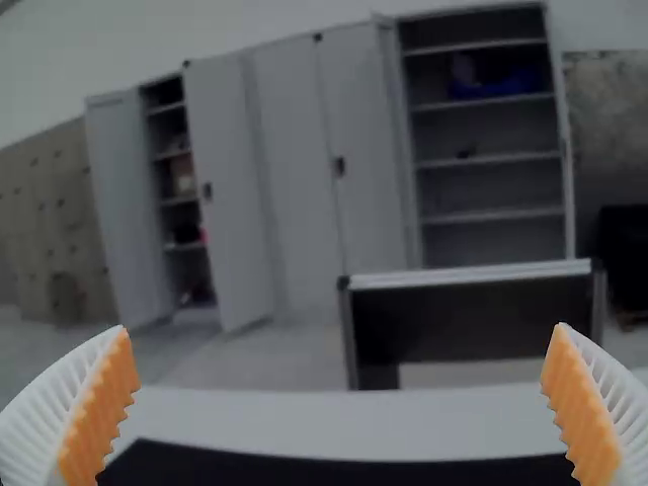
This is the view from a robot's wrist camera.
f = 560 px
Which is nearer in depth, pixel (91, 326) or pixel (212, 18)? Pixel (212, 18)
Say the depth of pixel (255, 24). 3.88 m
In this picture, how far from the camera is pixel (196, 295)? 4.61 m
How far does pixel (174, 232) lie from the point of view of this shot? 4.38 m
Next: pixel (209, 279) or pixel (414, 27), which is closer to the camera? Pixel (414, 27)
